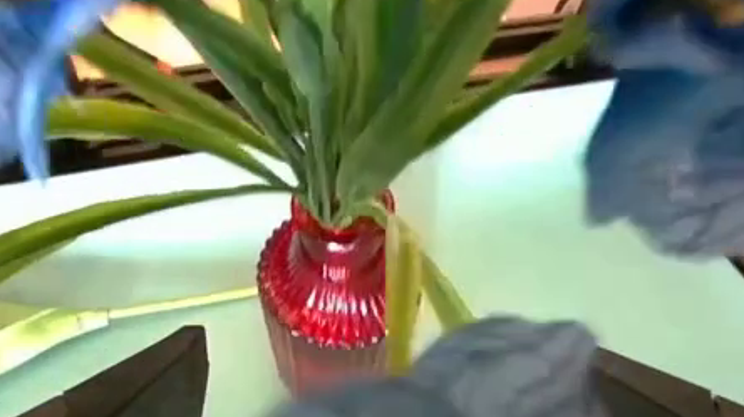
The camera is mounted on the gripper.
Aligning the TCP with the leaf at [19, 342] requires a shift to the left.
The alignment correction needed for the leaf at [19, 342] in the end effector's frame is 14.9cm to the left and 6.7cm down.
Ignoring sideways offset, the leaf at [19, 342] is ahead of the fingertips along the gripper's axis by 12.1cm.
